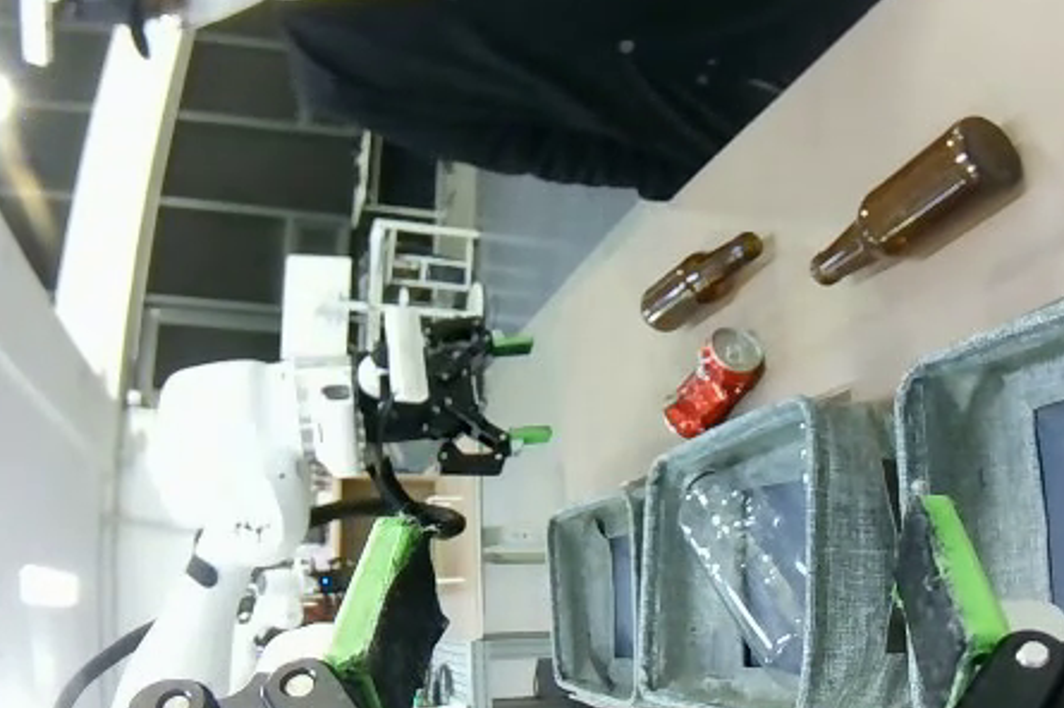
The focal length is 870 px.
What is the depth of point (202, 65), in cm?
572.5
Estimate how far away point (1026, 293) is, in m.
0.506
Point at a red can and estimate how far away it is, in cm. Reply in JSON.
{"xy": [730, 362], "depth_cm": 78.5}
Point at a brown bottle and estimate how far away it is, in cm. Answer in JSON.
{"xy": [969, 163], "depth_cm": 50.0}
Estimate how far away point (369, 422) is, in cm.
67.4
